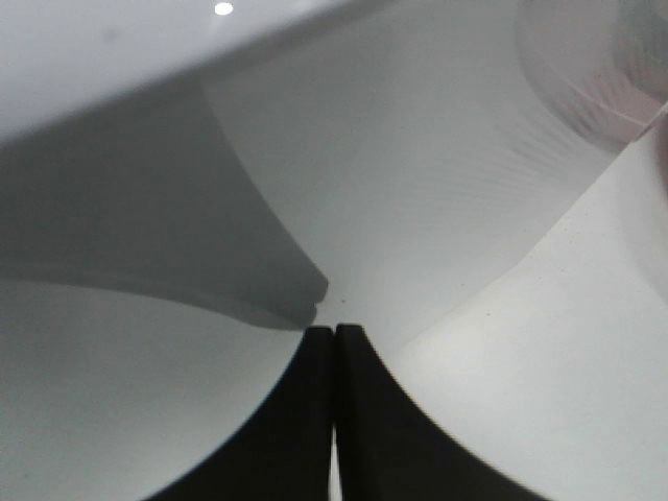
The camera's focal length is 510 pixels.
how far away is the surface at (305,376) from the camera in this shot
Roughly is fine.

9 cm

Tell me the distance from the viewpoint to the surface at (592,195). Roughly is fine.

35 cm

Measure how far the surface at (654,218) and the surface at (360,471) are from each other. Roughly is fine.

35 cm

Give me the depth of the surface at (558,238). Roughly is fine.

33 cm

